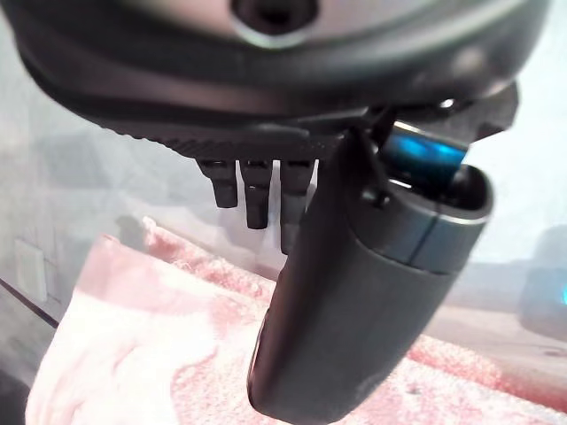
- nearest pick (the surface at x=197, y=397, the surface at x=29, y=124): The surface at x=197, y=397
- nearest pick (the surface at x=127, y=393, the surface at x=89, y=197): The surface at x=127, y=393
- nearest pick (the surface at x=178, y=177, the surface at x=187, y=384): The surface at x=187, y=384
